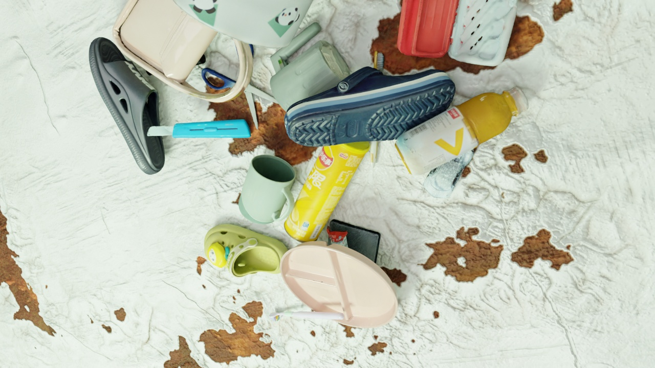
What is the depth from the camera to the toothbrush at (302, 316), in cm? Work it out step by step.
Opposite edges: (269, 315), (343, 315)
Real span across the line of sight ≈ 14.9 cm
Apparent span = 343 - 269 = 74 px
Focal length ≈ 470 px
Depth = focal length * real span / apparent span = 470 * 14.9 / 74 = 94.6 cm
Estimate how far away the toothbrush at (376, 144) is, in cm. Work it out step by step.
Opposite edges: (379, 51), (374, 163)
Real span across the line of sight ≈ 18.1 cm
Apparent span = sqrt((379 - 374)^2 + (163 - 51)^2) = 112 px
Depth = focal length * real span / apparent span = 470 * 18.1 / 112 = 76.0 cm
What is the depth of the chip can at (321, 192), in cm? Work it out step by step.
Opposite edges: (356, 142), (298, 241)
Real span across the line of sight ≈ 19.8 cm
Apparent span = sqrt((356 - 298)^2 + (241 - 142)^2) = 115 px
Depth = focal length * real span / apparent span = 470 * 19.8 / 115 = 80.9 cm
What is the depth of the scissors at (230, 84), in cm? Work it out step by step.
Opposite edges: (249, 45), (257, 128)
Real span across the line of sight ≈ 14.9 cm
Apparent span = sqrt((257 - 249)^2 + (128 - 45)^2) = 83 px
Depth = focal length * real span / apparent span = 470 * 14.9 / 83 = 84.4 cm
